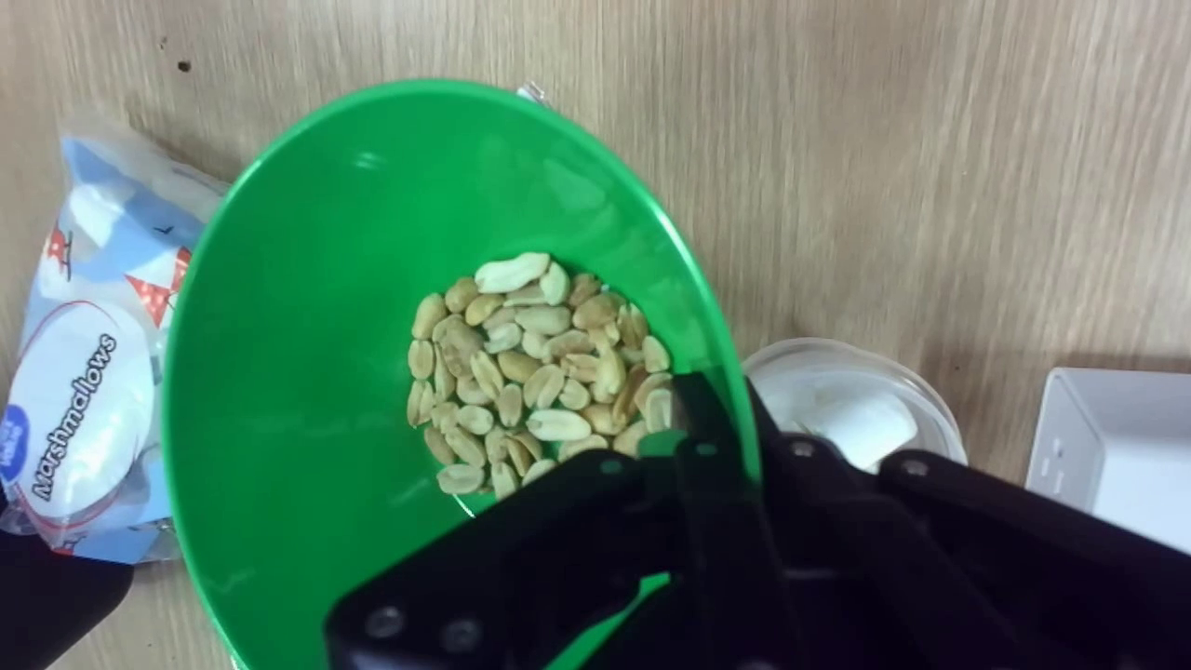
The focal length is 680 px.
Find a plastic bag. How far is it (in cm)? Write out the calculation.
Location: (80, 426)
Endpoints: (79, 554), (136, 134)
Size in the image = sqrt((136 - 79)^2 + (554 - 134)^2) = 424 px
True size ≈ 20.1 cm
Depth = focal length * true size / size in the image = 680 * 20.1 / 424 = 32.2 cm
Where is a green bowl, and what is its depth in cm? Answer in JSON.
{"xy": [287, 508], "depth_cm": 21.3}
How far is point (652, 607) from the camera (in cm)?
9.1
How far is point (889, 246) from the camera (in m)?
0.286
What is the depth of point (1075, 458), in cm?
25.5
